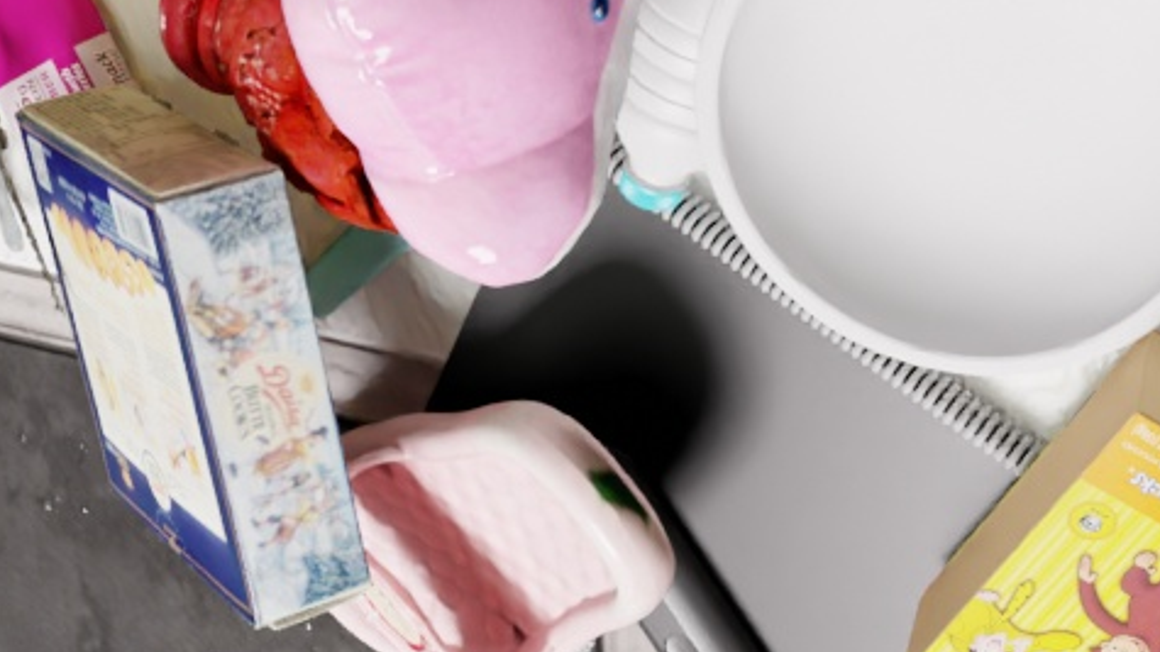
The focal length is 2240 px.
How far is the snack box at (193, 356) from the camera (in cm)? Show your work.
Endpoints: (131, 85), (262, 626)
Real size ≈ 18.0 cm
Size in pixels = √((262 - 131)² + (626 - 85)²) = 557 px
Depth = focal length × real size / size in pixels = 2240 × 18.0 / 557 = 72.4 cm
